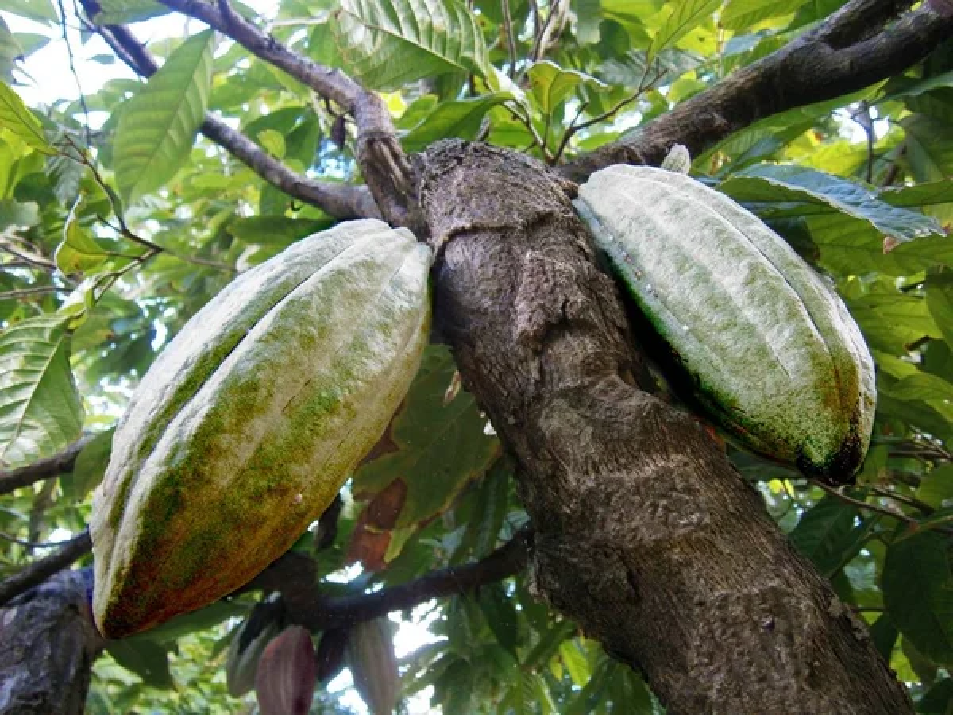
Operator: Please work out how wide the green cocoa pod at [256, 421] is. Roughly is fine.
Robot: Approximately 93 mm
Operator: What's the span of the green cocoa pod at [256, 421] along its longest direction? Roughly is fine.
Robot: Approximately 209 mm
